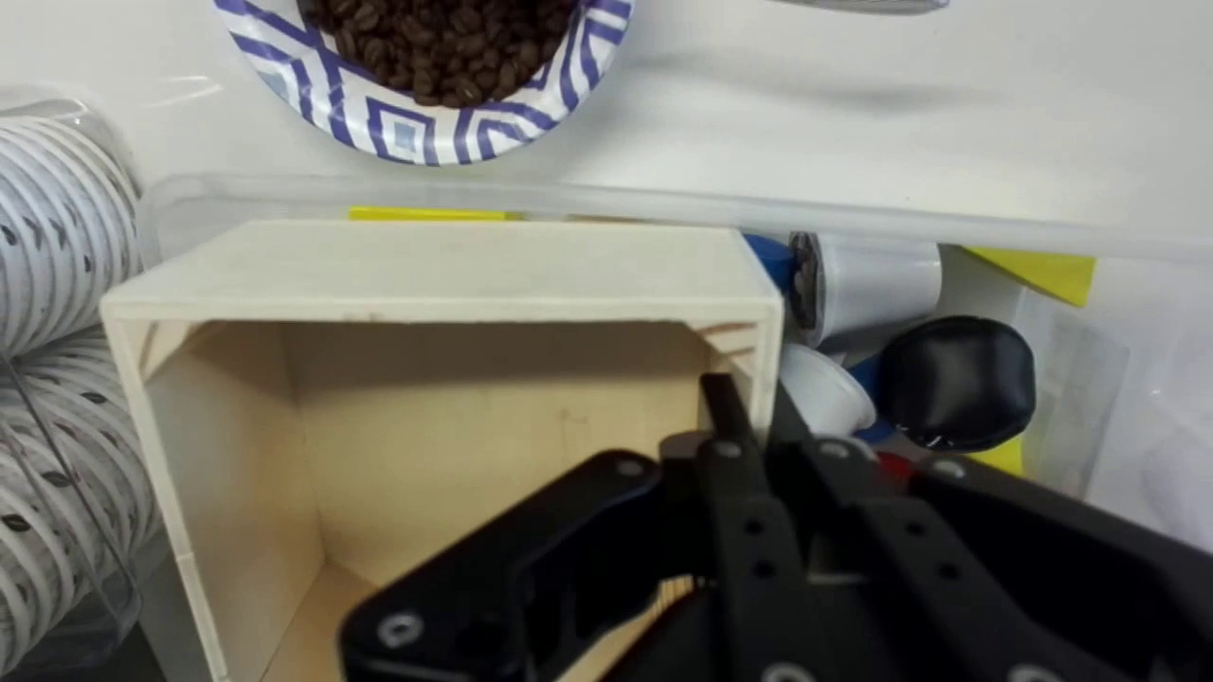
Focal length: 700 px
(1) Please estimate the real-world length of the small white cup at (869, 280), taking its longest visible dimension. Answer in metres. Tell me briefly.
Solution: 0.052 m.
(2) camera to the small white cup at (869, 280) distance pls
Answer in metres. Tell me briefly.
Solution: The camera is 0.246 m from the small white cup at (869, 280).
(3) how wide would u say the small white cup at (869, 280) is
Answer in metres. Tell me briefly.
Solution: It measures about 0.034 m.
